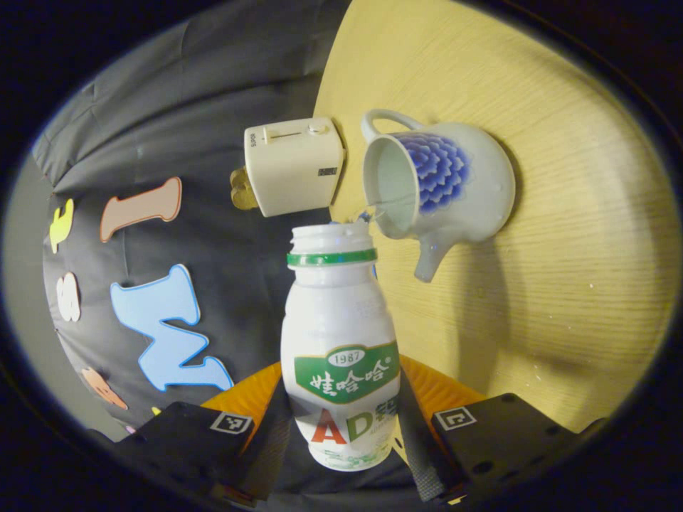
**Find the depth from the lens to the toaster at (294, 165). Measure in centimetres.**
34.2 centimetres.

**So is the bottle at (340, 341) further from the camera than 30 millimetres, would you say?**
Yes.

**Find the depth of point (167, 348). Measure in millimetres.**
427 millimetres.

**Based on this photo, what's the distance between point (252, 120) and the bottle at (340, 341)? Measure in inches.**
29.0 inches.

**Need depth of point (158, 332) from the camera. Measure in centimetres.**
42.5 centimetres.

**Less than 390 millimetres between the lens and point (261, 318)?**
No.

